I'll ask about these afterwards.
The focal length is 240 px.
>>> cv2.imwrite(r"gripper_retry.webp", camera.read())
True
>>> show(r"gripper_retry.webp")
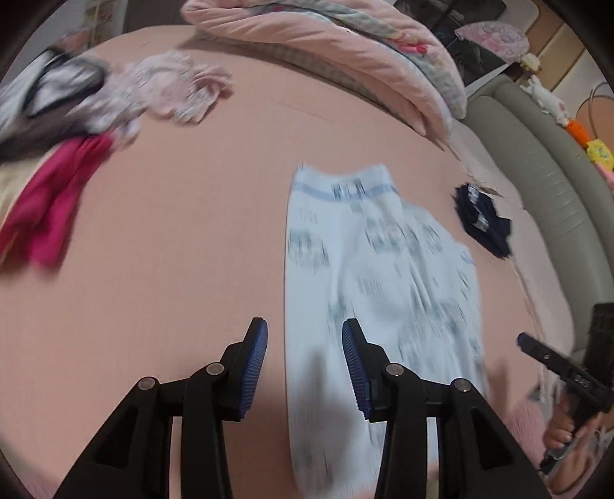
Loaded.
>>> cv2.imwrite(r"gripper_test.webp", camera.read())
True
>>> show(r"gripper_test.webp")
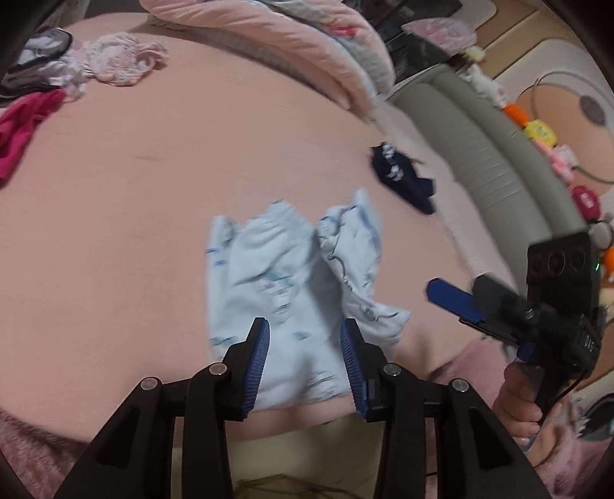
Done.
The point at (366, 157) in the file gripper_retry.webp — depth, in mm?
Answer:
329
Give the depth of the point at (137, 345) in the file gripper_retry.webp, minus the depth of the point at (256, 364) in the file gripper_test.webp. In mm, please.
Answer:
27
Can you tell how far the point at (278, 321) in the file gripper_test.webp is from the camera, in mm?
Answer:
192
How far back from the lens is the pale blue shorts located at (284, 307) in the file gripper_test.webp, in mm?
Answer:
198
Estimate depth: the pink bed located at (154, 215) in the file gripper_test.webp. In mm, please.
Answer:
181
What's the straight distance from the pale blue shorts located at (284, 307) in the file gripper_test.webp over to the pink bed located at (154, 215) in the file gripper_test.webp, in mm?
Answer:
146
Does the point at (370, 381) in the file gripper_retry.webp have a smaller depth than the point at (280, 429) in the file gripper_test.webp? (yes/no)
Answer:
Yes
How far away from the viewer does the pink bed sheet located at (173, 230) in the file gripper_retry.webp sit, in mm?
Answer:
162
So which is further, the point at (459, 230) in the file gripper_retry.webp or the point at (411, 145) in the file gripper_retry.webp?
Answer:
point at (411, 145) in the file gripper_retry.webp
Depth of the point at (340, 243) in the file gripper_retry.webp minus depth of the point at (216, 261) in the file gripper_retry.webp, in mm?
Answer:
44
